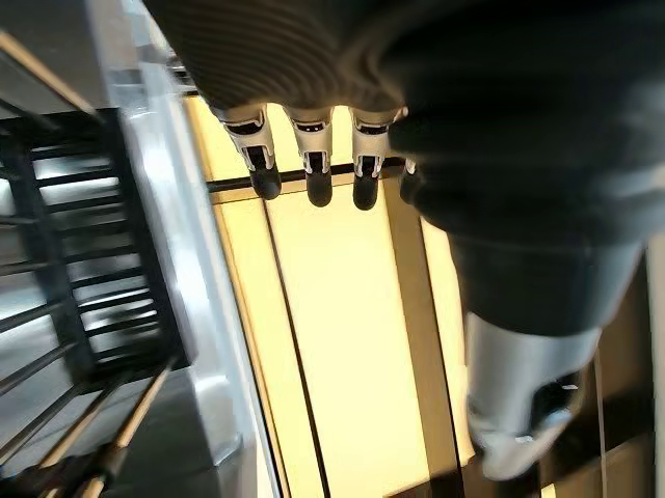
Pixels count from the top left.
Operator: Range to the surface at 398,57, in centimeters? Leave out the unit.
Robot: 5.7
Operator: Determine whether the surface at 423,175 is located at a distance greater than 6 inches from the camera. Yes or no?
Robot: No
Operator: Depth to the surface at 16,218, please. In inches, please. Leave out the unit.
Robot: 10.7
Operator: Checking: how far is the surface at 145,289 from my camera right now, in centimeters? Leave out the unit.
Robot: 31.2
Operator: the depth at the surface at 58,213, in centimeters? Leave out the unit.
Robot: 29.0
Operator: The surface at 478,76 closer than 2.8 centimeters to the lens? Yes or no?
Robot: No
